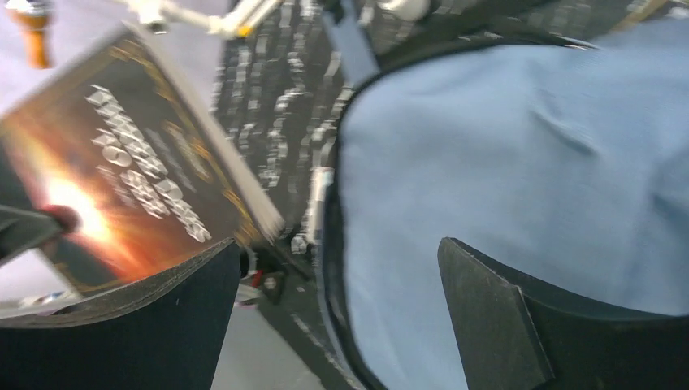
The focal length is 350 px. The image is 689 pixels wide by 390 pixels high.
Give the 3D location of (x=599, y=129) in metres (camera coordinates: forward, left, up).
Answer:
(0.148, -0.108, 0.029)

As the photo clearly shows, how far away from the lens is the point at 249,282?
62.8 centimetres

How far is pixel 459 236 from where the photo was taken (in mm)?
219

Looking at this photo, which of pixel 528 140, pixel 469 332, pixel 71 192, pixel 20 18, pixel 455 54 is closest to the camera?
pixel 469 332

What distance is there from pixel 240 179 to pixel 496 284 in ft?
0.53

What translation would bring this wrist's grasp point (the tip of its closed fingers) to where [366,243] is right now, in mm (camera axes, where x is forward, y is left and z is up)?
(168, -21, -21)

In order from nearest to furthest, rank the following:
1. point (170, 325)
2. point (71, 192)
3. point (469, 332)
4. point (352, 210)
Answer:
point (170, 325), point (469, 332), point (71, 192), point (352, 210)

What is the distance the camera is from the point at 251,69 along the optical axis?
63.0 centimetres

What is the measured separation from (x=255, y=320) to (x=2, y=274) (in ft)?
1.53

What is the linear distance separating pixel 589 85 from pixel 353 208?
203 millimetres

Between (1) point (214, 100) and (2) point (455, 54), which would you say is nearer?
(2) point (455, 54)

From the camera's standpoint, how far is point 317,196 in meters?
0.50

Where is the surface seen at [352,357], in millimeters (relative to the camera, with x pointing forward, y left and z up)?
(334, -7, -152)

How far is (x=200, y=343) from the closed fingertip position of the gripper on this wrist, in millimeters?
65

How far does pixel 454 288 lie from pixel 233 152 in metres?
0.15

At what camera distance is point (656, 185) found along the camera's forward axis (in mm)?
139

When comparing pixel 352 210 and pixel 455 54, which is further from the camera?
pixel 352 210

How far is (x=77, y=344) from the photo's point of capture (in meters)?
0.06

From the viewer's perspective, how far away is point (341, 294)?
353mm

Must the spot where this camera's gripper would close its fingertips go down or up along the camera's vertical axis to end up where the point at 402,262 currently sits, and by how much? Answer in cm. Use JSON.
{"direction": "down", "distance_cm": 3.1}

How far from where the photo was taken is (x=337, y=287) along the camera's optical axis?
0.35 meters

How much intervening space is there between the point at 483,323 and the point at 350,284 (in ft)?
0.82

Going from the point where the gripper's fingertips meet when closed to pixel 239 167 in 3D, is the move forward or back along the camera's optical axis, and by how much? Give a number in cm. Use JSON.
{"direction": "forward", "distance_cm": 6.4}

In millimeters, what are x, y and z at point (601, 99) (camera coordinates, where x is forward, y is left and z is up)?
(151, -111, 43)

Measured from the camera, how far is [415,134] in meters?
0.24

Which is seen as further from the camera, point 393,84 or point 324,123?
point 324,123

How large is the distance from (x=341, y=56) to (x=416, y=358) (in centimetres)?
37.3
